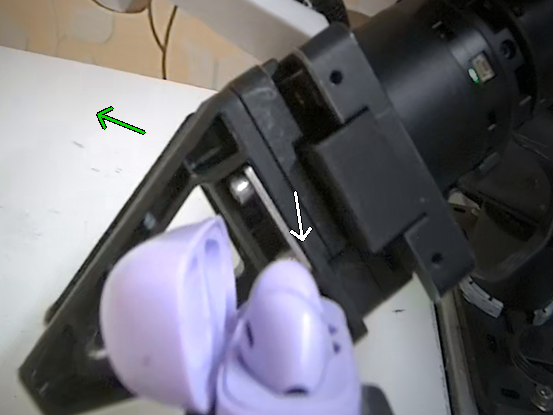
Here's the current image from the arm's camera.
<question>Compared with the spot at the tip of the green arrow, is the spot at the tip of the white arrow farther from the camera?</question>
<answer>Nope</answer>
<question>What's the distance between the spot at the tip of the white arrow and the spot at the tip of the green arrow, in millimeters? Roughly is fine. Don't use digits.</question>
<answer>Four hundred sixty-one millimetres</answer>
